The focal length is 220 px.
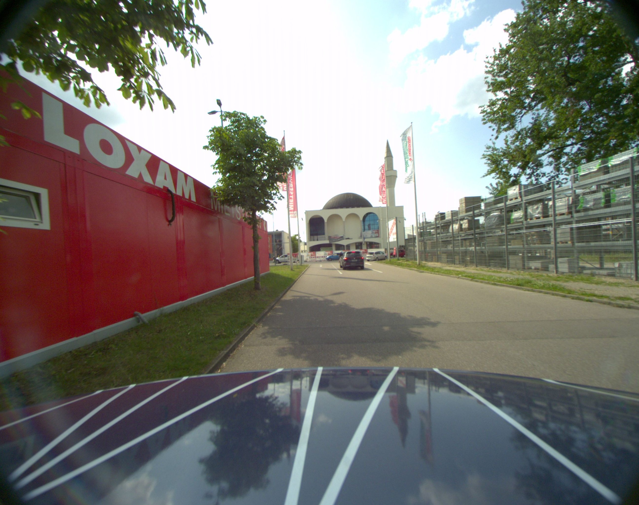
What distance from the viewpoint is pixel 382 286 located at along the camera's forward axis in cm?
1017

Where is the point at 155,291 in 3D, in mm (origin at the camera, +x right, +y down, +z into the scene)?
(-3616, 785, 4899)

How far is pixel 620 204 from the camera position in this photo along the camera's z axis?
25.0 feet

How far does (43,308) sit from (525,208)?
17.2m

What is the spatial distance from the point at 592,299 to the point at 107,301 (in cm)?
1140

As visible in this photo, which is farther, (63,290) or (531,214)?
(531,214)

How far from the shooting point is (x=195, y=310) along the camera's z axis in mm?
5846

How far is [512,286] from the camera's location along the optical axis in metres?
8.55

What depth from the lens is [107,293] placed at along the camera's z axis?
3.83 m

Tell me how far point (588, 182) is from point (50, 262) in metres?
15.5

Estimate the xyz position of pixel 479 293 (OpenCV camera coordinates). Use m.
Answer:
(5.67, 1.36, 8.04)

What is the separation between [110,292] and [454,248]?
1933 cm

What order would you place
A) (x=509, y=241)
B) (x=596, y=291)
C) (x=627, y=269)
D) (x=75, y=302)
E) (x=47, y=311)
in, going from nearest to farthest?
1. (x=47, y=311)
2. (x=75, y=302)
3. (x=596, y=291)
4. (x=627, y=269)
5. (x=509, y=241)

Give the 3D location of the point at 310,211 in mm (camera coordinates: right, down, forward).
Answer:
(-2375, -10362, 53032)

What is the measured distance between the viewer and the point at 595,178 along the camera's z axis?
868 centimetres

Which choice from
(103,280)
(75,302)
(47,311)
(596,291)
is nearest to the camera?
(47,311)

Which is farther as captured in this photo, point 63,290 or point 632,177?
point 632,177

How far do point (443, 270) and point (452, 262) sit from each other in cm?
466

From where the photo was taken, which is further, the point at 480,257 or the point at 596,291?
the point at 480,257

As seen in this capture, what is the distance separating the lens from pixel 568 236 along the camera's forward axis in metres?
9.58

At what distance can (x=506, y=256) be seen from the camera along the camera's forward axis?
12.3 m

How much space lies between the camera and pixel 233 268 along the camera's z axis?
9.23 meters

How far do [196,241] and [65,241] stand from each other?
11.0 ft
